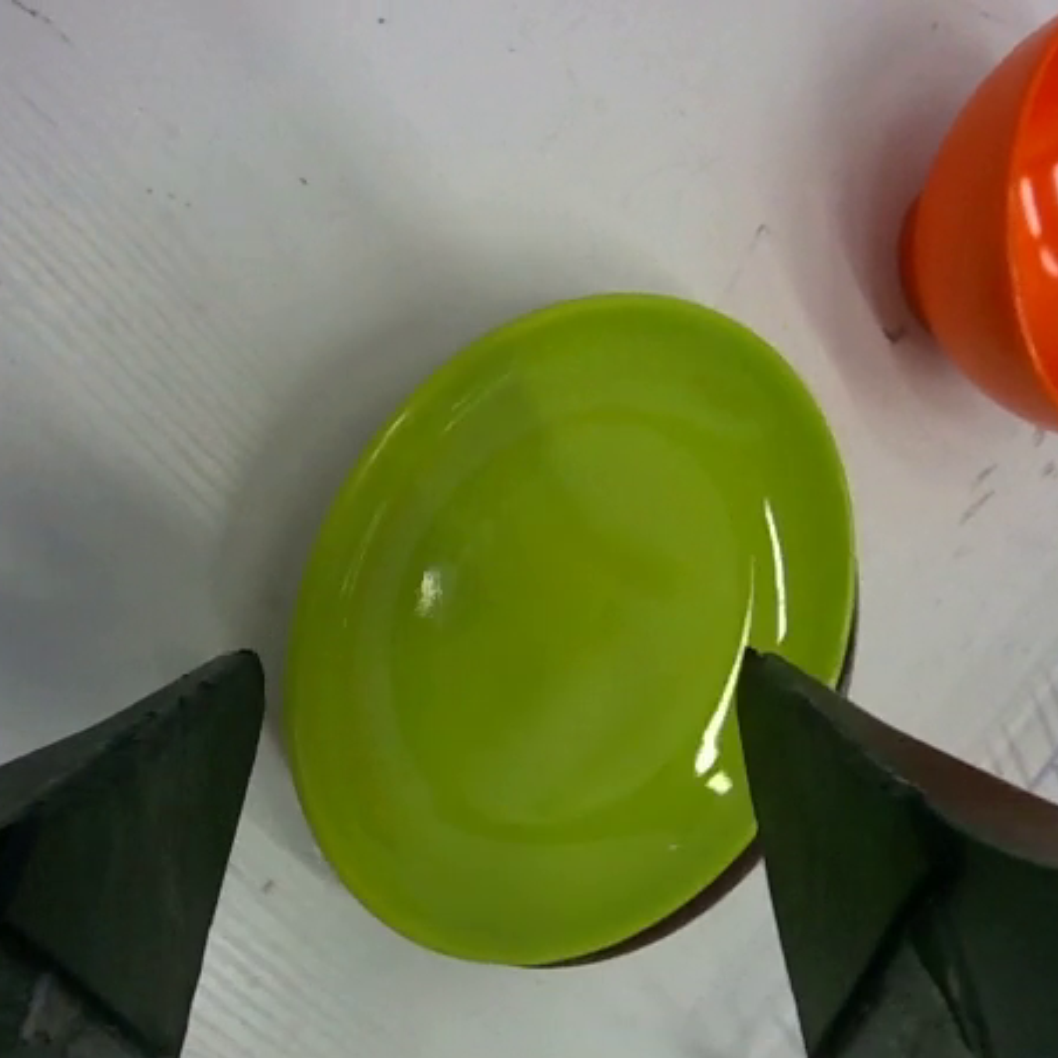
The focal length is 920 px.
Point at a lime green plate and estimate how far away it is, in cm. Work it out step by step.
Location: (602, 504)
Opposite edges: (407, 934), (723, 320)
Apparent size = √((723 - 407)² + (934 - 320)²) = 691 px
Physical size ≈ 15.4 cm
Depth = focal length · physical size / apparent size = 920 · 15.4 / 691 = 20.5 cm
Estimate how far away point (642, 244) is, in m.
0.23
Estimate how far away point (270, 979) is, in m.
0.20
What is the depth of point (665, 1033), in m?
0.26
